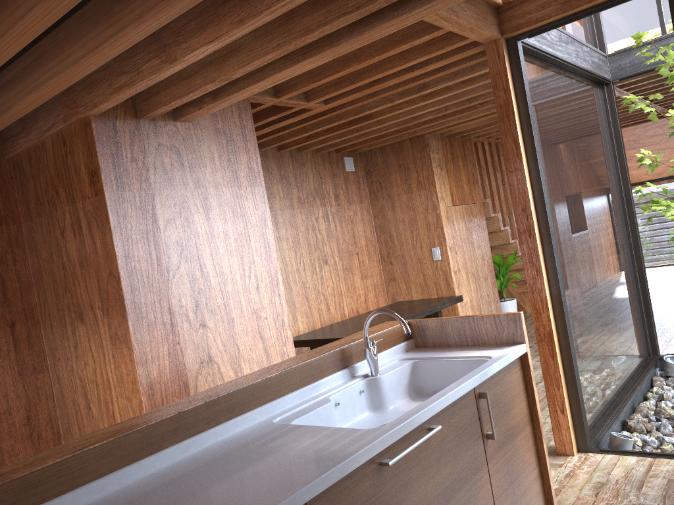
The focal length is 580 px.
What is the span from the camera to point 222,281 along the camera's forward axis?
3.01m

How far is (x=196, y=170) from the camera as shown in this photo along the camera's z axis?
2969 mm

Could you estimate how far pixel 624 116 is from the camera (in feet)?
23.0

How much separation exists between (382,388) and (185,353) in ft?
3.30

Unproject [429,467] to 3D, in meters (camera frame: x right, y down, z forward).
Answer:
(0.26, 0.66, 1.81)

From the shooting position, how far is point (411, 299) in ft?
20.1

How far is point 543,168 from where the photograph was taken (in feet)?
11.2

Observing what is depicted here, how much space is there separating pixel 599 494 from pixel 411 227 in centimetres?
364

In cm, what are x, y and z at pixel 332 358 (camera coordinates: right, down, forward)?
(-6, 41, 233)

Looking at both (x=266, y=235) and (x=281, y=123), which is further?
(x=281, y=123)

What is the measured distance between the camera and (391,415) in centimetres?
231

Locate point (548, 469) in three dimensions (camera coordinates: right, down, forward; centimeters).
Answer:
(85, 90, 246)

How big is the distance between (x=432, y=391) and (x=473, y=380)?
1.54ft

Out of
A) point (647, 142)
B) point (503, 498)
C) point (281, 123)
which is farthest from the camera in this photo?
point (647, 142)

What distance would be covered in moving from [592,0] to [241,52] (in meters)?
1.75

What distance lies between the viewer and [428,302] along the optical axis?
526 cm

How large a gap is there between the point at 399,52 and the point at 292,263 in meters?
2.42

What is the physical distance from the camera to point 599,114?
15.0ft

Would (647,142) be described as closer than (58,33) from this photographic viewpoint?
No

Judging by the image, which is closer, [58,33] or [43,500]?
[43,500]

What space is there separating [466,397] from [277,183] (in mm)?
3536

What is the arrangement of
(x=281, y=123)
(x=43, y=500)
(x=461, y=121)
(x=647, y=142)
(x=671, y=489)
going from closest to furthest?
1. (x=43, y=500)
2. (x=671, y=489)
3. (x=281, y=123)
4. (x=461, y=121)
5. (x=647, y=142)

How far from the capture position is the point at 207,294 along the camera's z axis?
2.92 metres
